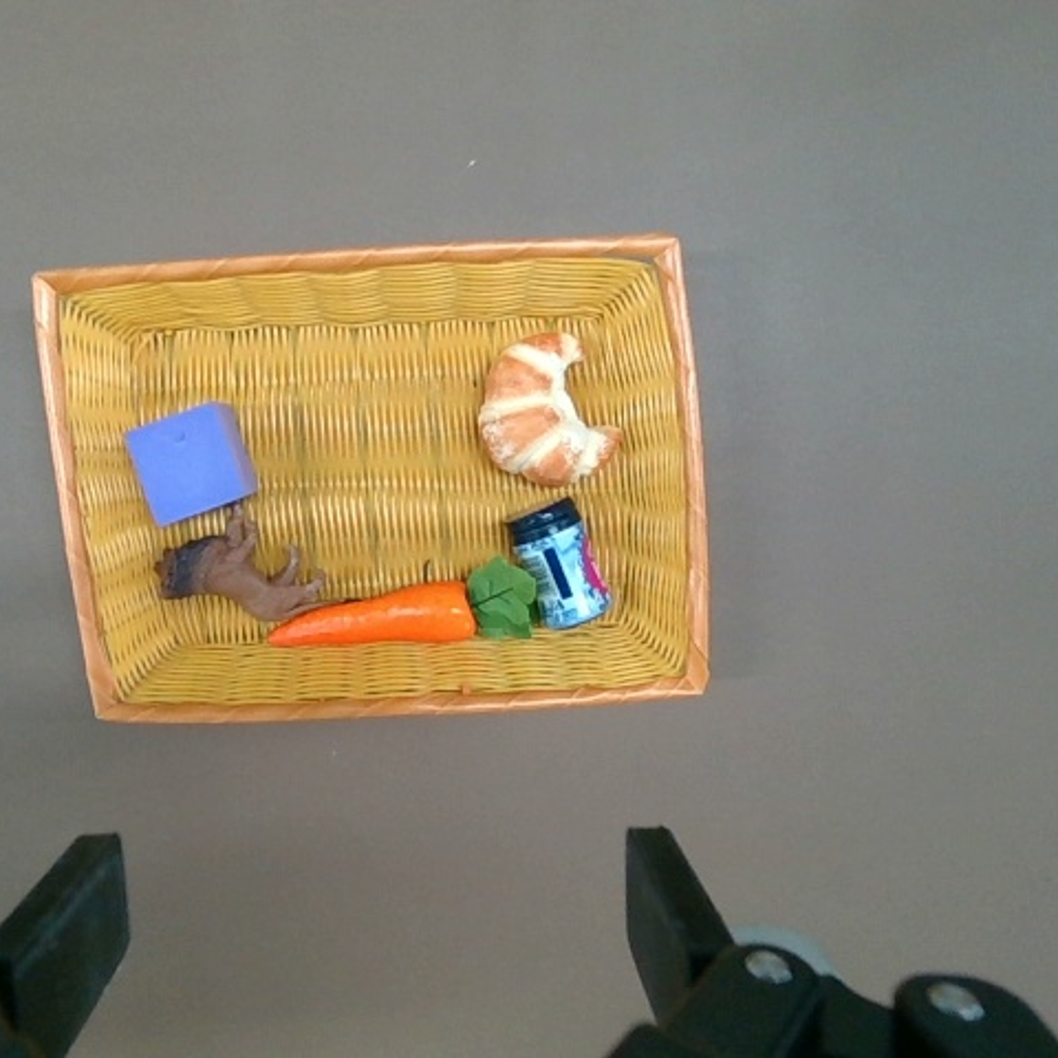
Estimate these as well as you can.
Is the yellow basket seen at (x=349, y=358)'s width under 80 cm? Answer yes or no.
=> yes
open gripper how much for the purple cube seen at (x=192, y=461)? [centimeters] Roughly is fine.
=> 6 cm
